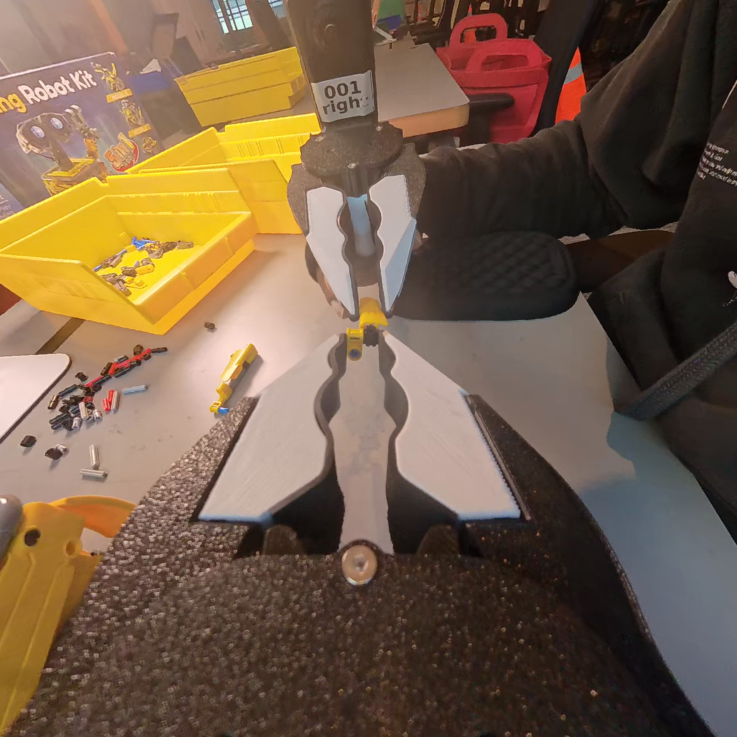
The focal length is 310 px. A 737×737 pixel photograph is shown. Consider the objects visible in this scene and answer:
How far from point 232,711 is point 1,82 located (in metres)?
0.72

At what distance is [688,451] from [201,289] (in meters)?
0.45

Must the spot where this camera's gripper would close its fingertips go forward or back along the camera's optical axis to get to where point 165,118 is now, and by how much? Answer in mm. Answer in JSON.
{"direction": "forward", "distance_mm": 550}

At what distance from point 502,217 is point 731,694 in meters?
0.35

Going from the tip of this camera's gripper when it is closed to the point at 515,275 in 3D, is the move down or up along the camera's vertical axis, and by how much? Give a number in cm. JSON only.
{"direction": "up", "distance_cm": 7.1}

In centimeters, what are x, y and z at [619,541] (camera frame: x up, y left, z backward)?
(-9.0, -13.1, -16.1)

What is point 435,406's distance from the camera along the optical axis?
9.2 cm

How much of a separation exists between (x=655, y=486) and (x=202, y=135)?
0.78 meters

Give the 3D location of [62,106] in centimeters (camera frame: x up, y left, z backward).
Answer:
(38.4, 44.9, -45.3)

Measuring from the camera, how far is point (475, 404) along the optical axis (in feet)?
0.30

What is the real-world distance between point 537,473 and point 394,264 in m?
0.14

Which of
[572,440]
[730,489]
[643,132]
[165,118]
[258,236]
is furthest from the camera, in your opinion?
[165,118]

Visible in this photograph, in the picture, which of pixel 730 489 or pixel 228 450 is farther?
pixel 730 489

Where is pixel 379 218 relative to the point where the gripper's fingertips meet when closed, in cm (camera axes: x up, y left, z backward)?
(8.0, -0.7, -4.3)

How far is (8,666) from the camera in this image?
9.1cm

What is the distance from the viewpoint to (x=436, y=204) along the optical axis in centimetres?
31.0

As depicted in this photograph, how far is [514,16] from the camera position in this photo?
3.50 m

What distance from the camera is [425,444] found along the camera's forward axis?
0.08m

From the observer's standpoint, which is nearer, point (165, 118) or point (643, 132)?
point (643, 132)

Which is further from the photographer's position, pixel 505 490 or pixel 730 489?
pixel 730 489

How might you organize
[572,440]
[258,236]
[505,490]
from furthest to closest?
1. [258,236]
2. [572,440]
3. [505,490]

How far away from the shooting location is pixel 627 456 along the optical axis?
0.613 ft

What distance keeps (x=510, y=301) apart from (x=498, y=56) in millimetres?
916

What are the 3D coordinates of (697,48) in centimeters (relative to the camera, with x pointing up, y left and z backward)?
(20.4, -20.9, -19.7)

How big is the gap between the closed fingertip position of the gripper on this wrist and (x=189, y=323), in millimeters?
298

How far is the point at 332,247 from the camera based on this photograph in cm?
18.4

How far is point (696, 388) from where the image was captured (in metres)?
0.16
